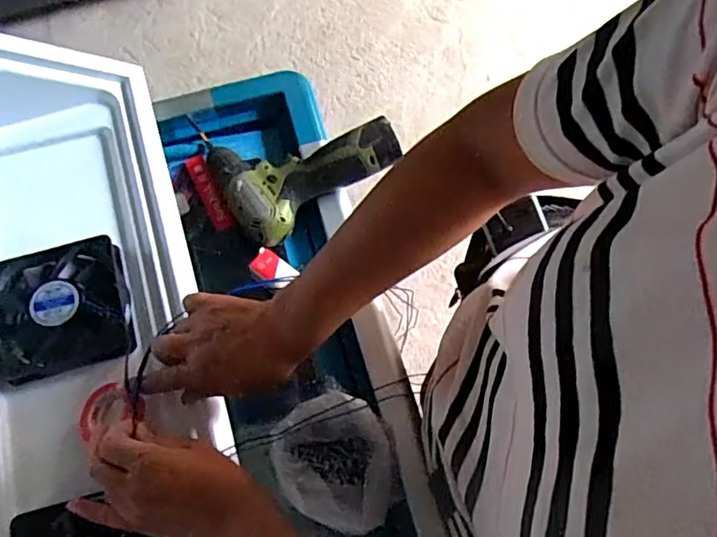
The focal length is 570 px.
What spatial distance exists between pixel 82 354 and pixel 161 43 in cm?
149.7

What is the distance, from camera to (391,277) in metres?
0.431

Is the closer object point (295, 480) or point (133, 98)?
point (295, 480)

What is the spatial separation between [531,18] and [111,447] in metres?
1.807

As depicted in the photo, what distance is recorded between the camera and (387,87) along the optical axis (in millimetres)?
1684

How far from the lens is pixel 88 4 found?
1.741 m

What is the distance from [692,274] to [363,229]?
24.3 cm

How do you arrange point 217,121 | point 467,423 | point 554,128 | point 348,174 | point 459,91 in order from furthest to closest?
point 459,91 > point 217,121 > point 348,174 > point 467,423 > point 554,128

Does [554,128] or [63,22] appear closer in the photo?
[554,128]

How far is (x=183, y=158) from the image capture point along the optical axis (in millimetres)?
664

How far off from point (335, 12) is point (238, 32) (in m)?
0.310

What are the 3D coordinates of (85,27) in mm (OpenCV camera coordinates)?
(-843, -746, 1747)

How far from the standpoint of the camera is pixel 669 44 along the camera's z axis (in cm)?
23.2

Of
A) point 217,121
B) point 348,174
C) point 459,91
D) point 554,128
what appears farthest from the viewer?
point 459,91

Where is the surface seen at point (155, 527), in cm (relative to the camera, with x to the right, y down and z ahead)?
(-15.6, 19.9, 43.5)

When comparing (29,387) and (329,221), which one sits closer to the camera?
(29,387)

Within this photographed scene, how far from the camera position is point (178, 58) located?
176.3cm

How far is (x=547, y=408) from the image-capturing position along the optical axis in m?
0.268

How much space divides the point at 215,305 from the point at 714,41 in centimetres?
39.4

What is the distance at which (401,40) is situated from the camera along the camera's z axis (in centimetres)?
173.7

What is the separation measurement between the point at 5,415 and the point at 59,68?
360mm

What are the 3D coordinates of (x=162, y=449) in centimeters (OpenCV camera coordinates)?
(-15.6, 14.4, 45.0)

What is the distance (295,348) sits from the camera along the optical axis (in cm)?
45.5
